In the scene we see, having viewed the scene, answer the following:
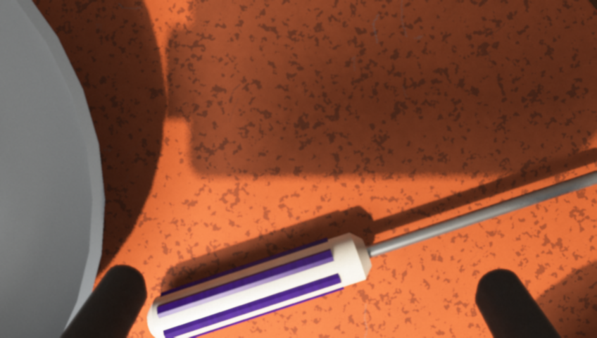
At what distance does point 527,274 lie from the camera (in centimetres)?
13.8

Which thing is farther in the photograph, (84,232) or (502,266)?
(502,266)

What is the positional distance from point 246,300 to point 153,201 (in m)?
0.044

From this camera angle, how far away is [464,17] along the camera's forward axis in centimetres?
13.3

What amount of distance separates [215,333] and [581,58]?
146 millimetres

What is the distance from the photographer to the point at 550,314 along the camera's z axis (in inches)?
5.45

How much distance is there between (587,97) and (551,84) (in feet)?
0.039

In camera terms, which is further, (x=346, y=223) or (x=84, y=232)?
(x=346, y=223)

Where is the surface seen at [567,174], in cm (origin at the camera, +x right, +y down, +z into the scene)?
(8.5, 0.2, 13.5)

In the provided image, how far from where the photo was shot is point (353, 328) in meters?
0.140

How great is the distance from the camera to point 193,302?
0.409 ft

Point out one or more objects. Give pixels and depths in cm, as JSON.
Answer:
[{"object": "screwdriver", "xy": [308, 272], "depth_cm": 12.4}]

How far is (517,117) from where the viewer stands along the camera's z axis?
0.441ft

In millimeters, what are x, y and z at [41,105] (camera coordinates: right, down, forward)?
(-75, -19, 125)

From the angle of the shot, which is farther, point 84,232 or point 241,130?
point 241,130

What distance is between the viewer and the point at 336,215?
13.7 centimetres

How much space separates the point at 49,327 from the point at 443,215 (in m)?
0.120

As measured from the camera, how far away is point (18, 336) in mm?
125
